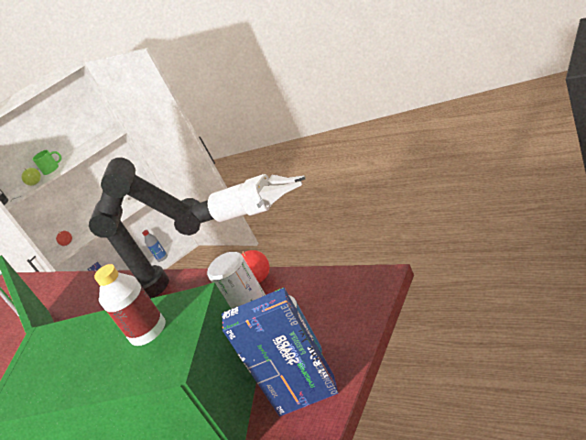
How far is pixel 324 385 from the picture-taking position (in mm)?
1011

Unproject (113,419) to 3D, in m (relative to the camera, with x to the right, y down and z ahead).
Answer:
(-0.247, 0.274, 0.973)

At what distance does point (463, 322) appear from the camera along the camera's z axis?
7.355ft

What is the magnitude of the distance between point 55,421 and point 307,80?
2.669 meters

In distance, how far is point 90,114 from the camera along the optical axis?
296.8 centimetres

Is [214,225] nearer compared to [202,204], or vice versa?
[202,204]

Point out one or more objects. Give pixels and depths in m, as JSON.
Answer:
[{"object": "can", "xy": [234, 279], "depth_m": 1.159}, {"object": "box", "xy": [279, 352], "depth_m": 0.967}]

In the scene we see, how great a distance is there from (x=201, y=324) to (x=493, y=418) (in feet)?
4.002

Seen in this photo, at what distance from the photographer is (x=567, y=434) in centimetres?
180.7

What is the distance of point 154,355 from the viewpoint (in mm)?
984

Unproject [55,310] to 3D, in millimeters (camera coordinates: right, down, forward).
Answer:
(-513, 195, 1528)

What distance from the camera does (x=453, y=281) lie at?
2.400 meters

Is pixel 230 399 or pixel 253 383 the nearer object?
pixel 230 399

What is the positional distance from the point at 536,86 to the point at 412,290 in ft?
4.174

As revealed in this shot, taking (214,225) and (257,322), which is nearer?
(257,322)

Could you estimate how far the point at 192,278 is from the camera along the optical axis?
141.0 cm

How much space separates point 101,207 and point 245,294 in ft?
1.105

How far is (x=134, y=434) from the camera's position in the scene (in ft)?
3.244
